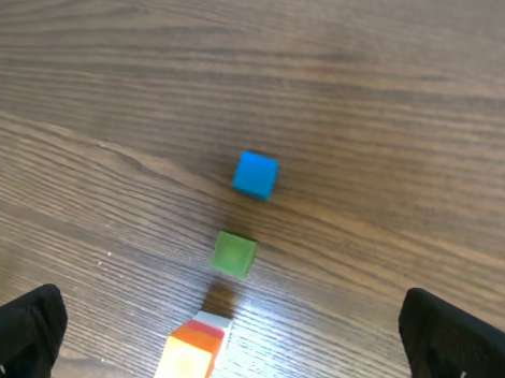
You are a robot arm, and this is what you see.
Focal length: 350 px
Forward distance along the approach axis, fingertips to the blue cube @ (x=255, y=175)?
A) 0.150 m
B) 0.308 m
A
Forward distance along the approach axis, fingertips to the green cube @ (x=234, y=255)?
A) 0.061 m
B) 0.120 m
B
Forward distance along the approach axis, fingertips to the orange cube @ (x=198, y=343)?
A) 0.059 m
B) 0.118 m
A
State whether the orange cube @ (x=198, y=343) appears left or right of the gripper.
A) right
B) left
B
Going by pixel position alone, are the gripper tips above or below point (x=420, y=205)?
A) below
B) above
A
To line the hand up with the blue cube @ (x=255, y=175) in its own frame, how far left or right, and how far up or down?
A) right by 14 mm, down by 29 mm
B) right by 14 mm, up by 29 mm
A
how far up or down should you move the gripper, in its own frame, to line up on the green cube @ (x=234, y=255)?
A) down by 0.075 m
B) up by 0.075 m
A
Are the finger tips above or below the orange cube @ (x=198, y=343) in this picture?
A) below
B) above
B
